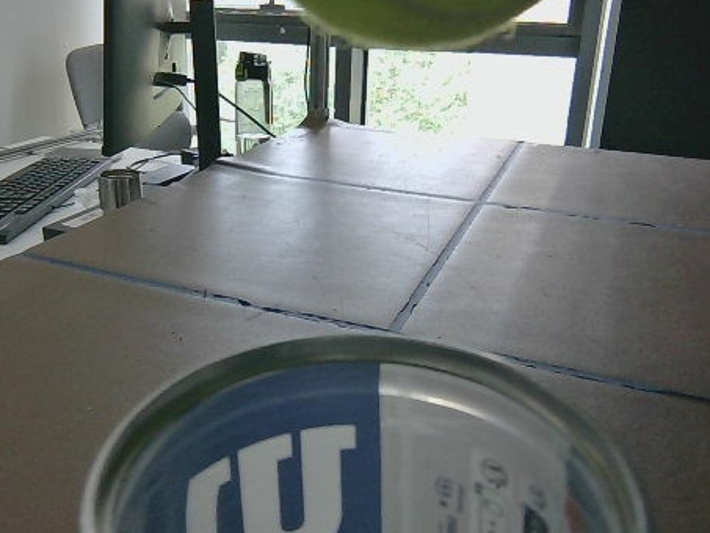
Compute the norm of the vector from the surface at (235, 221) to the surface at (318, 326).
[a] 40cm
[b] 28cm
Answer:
[b]
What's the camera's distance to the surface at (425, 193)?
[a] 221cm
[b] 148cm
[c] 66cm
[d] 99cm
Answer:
[d]
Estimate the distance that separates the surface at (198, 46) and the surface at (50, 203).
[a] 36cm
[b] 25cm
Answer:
[a]
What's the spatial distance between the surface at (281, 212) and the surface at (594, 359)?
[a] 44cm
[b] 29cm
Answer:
[a]
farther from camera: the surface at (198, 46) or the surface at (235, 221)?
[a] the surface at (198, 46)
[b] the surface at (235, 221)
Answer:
[a]
